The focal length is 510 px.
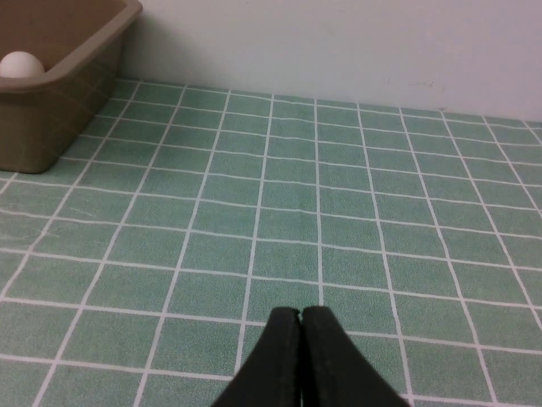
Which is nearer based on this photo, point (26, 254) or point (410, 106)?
point (26, 254)

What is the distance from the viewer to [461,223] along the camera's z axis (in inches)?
16.18

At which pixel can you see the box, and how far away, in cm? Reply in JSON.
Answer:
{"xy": [14, 130], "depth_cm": 37.5}

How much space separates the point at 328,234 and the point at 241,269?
7.7cm

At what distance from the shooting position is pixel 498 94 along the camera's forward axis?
56.8 cm

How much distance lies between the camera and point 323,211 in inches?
16.05

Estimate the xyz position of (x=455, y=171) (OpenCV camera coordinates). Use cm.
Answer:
(17.3, -3.0, 47.5)

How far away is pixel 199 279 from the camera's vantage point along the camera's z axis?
0.334m

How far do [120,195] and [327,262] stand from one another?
17.0 centimetres

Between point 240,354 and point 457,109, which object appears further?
point 457,109

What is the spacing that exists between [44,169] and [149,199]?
0.090m

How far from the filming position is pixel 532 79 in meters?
0.555

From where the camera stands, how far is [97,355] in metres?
0.281

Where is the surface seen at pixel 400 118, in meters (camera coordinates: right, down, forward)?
(0.141, -0.092, 0.557)

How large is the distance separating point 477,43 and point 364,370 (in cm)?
53.0

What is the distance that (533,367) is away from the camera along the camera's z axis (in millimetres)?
301

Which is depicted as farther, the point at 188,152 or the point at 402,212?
the point at 188,152

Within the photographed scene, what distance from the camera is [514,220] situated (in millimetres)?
419
